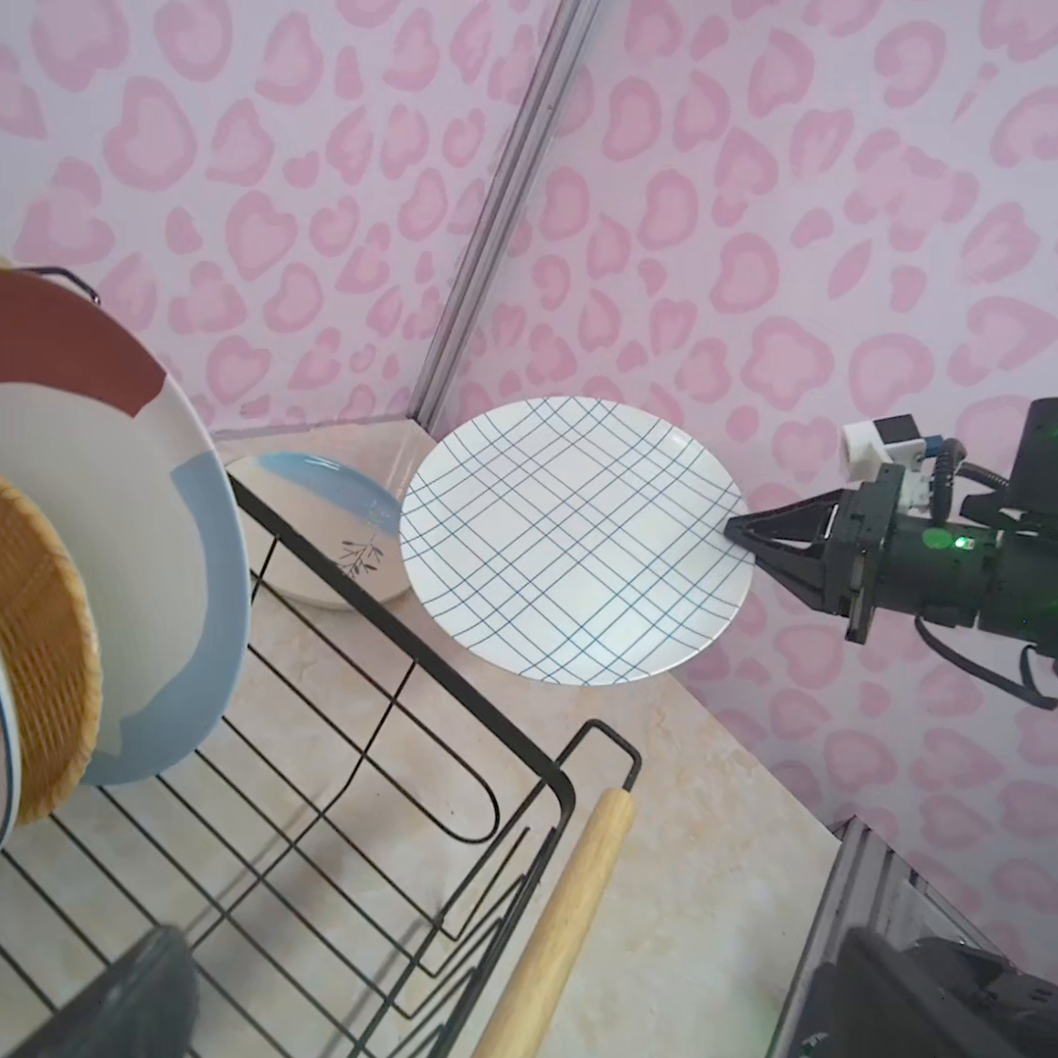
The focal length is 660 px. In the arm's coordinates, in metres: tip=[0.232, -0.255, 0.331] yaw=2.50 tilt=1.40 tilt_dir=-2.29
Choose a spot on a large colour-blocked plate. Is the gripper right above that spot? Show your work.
Large colour-blocked plate: at (3, 378)
Where the gripper would land: below the image
Gap right in the image: about -0.210 m
Gap up in the image: about 0.273 m
Image right, in the arm's axes = (cos(yaw), sin(yaw)) = (cos(2.50), sin(2.50)) = (-0.801, 0.598)
Image up, in the arm's axes = (-sin(yaw), cos(yaw)) = (-0.598, -0.801)
Move = gap right * image right + gap up * image up = -0.210 * (-0.801, 0.598) + 0.273 * (-0.598, -0.801) = (0.005, -0.344) m
Target = tip + move = (0.232, -0.255) + (0.005, -0.344) = (0.237, -0.599) m
Length of the move = sqrt(0.005^2 + (-0.344)^2) = 0.344 m
Lined up (within 0.02 m)? 0.344 >= 0.02, so no
